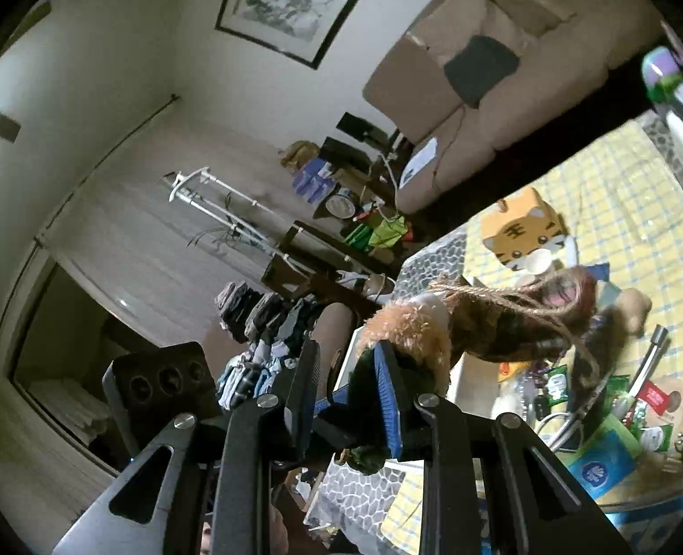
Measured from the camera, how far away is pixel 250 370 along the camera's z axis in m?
1.209

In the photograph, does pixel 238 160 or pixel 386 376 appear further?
pixel 238 160

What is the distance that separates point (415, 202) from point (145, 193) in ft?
6.558

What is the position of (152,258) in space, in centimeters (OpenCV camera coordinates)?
(-135.5, -13.6, 163.9)

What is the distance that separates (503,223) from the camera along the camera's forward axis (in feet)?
1.291

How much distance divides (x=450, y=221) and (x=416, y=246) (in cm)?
42.3

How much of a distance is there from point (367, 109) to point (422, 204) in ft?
3.254

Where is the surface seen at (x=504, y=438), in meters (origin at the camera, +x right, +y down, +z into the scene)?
(0.046, 0.045, 0.057)

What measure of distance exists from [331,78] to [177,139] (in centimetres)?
146.2

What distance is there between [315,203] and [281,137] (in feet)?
2.304

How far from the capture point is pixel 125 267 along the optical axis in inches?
60.43

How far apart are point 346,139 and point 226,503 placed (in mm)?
2269

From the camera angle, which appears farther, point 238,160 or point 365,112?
point 238,160

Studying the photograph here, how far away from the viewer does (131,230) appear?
161.7cm

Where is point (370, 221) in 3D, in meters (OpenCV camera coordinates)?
(0.190, -0.369, 1.797)

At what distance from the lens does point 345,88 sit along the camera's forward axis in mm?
1642

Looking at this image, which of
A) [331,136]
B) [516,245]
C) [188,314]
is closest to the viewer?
[516,245]

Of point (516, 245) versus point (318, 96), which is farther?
point (318, 96)

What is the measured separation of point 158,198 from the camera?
1763 millimetres

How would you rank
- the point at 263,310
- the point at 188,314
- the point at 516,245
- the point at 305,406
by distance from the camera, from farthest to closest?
the point at 188,314 → the point at 263,310 → the point at 516,245 → the point at 305,406

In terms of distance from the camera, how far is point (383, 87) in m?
1.402

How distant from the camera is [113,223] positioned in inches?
61.51

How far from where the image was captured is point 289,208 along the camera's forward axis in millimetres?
2198
